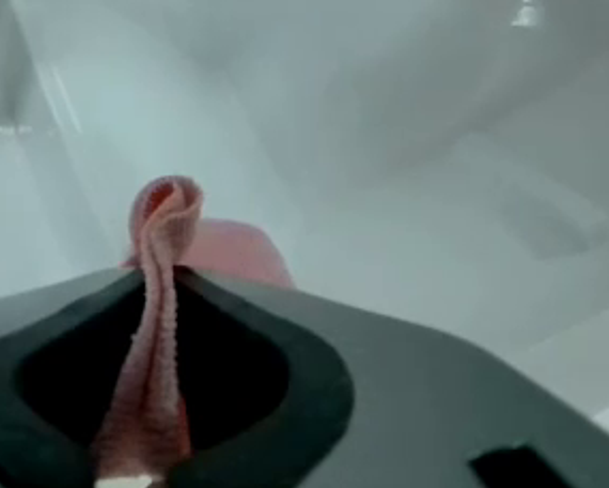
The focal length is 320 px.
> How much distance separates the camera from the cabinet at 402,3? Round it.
18 cm
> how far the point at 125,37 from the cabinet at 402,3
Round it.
18 cm
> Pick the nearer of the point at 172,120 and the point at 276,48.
the point at 172,120
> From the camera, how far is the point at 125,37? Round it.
14 cm
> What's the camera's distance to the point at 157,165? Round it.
15 cm
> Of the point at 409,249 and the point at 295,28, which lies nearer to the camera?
the point at 295,28
